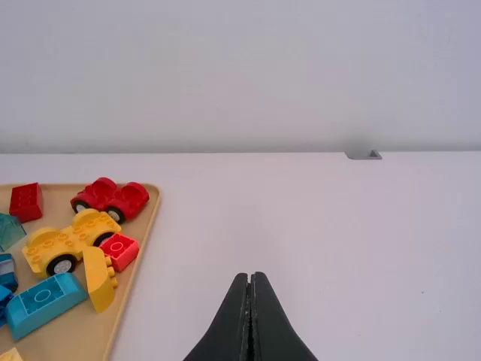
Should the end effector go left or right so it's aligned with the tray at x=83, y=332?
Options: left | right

left

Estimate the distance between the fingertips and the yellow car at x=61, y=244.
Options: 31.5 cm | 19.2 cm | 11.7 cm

31.5 cm

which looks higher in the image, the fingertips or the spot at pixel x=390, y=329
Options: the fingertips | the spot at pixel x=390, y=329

the fingertips

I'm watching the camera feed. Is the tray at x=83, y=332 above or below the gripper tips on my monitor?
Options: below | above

below

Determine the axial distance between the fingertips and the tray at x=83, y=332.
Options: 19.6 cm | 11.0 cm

11.0 cm

